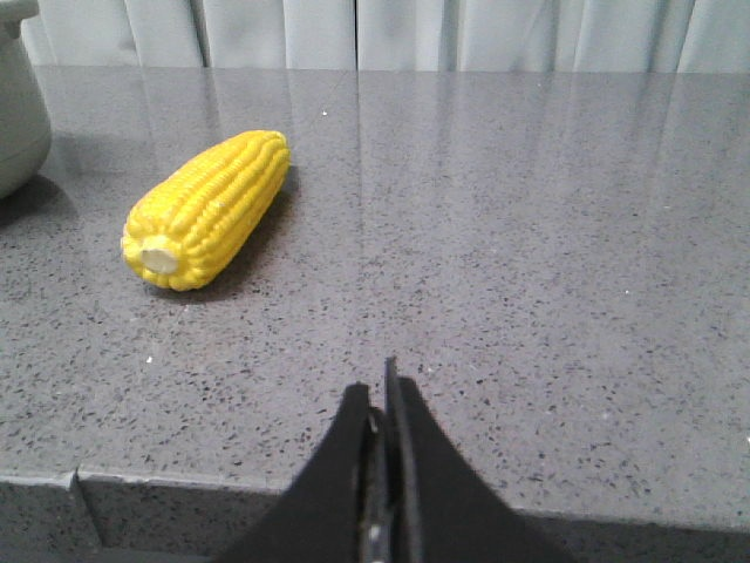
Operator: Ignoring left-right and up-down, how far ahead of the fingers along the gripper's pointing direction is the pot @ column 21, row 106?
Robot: 26.8 centimetres
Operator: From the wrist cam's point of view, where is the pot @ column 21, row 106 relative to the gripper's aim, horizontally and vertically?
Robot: Left by 21.9 centimetres and up by 3.9 centimetres
